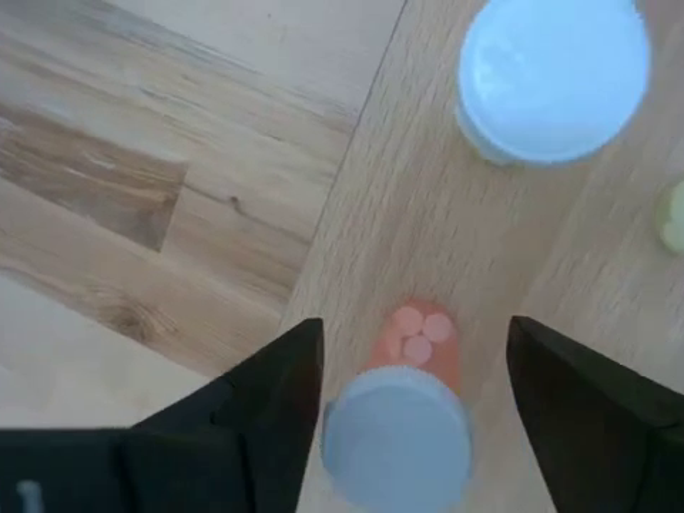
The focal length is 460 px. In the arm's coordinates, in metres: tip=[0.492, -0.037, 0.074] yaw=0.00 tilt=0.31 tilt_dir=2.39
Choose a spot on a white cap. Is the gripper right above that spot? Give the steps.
White cap: at (395, 439)
Going straight down, the gripper lands at: (417, 338)
Offset right in the image ≈ 0.001 m
Offset up in the image ≈ -0.008 m
Image right, in the arm's axes = (cos(yaw), sin(yaw)) = (cos(0.00), sin(0.00)) = (1.000, 0.000)
Image up, in the arm's axes = (-sin(yaw), cos(yaw)) = (0.000, 1.000)
Move = offset right × image right + offset up × image up = 0.001 × (1.000, 0.000) + (-0.008) × (0.000, 1.000) = (0.001, -0.008) m
Goal = tip + move = (0.492, -0.037) + (0.001, -0.008) = (0.493, -0.045) m
Length of the move = √(0.001² + (-0.008)²) = 0.008 m
Lined up (within 0.02 m)? 0.008 < 0.02, so yes
